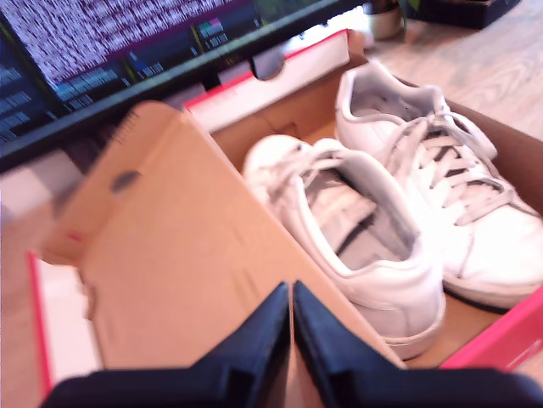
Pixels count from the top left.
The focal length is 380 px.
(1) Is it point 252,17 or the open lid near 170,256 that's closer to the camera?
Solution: The open lid near 170,256
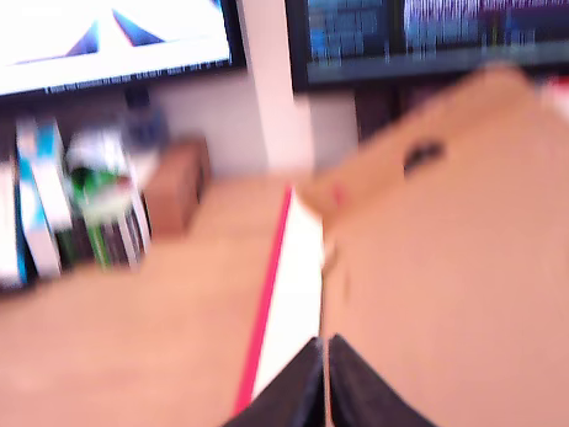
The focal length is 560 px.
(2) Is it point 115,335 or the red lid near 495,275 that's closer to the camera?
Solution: The red lid near 495,275
